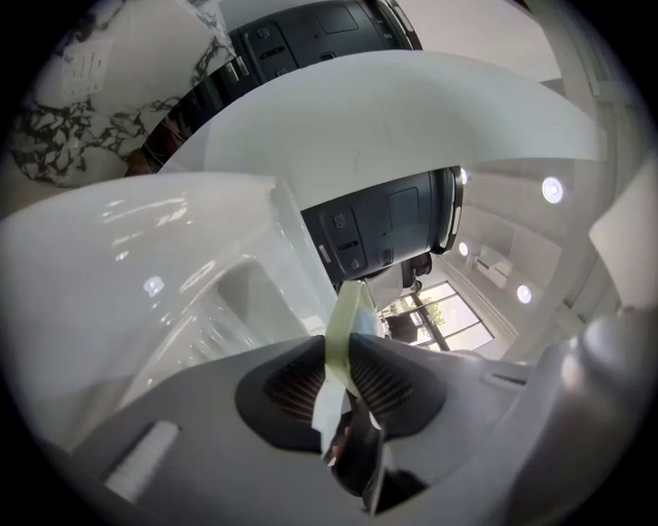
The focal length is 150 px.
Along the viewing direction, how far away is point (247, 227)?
approx. 12.9 cm
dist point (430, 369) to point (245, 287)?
approx. 16.0 cm
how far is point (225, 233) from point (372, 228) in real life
approx. 53.3 cm
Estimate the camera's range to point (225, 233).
approx. 10.1 cm
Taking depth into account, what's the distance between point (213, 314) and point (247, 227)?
approx. 8.7 cm
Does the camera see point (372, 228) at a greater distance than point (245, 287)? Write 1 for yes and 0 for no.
1
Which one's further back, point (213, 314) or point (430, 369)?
point (213, 314)
